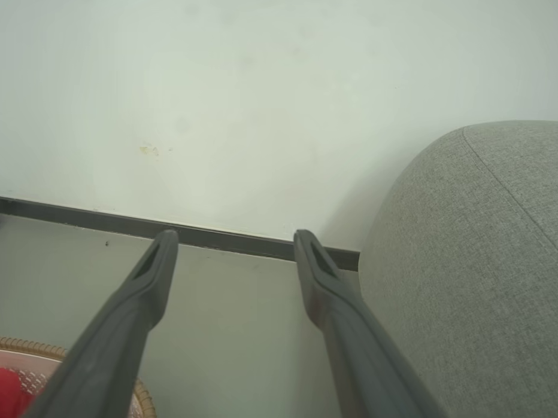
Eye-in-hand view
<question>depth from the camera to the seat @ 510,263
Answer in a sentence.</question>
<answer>The range from the camera to the seat @ 510,263 is 0.19 metres.</answer>
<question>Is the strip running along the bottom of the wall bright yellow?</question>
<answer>No, the strip along the bottom of the wall is dark grey.</answer>
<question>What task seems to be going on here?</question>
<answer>No clear task can be made out, as the gripper is open and empty, facing the floor and wall.</answer>
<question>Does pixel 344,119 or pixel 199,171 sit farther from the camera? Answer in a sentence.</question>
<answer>Given pixel 344,119 and pixel 199,171, the farther one from the lens is pixel 199,171.</answer>
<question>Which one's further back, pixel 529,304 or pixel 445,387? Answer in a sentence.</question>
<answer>Between pixel 529,304 and pixel 445,387, the object deeper in the scene is pixel 445,387.</answer>
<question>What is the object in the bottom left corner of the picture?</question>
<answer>It looks like a woven basket with a pink lining and something red in it.</answer>
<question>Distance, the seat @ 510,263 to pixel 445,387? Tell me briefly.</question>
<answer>Straight-line distance, the seat @ 510,263 to pixel 445,387: 0.09 metres.</answer>
